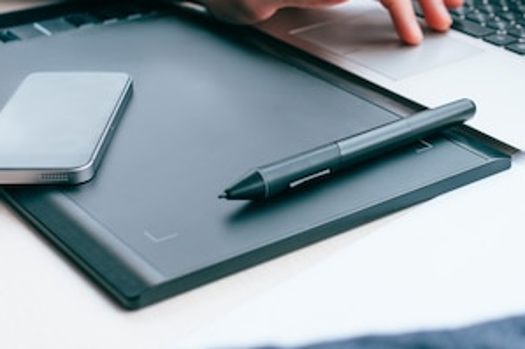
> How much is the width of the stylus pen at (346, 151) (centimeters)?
about 1.4 cm
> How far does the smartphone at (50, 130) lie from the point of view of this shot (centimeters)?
about 74.2 cm
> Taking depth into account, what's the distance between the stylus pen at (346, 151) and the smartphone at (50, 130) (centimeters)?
about 15.4 cm
